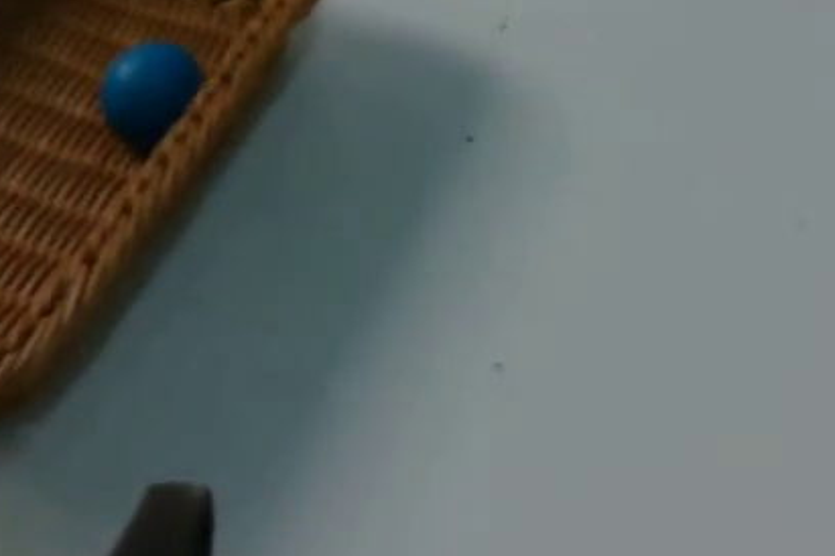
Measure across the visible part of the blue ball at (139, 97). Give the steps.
Physical size ≈ 4.4 cm
Edge pixels: (113, 129), (182, 48)
Apparent size = √((182 − 113)² + (129 − 48)²) = 106 px
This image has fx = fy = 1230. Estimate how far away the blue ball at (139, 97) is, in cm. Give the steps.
Depth = focal length × physical size ÷ apparent size = 1230 × 4.4 ÷ 106 = 51.1 cm
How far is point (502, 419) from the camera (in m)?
0.450
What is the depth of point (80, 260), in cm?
41.9
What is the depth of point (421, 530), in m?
0.422
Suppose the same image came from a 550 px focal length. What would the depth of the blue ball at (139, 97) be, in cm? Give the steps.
Depth = focal length × physical size ÷ apparent size = 550 × 4.4 ÷ 106 = 22.8 cm
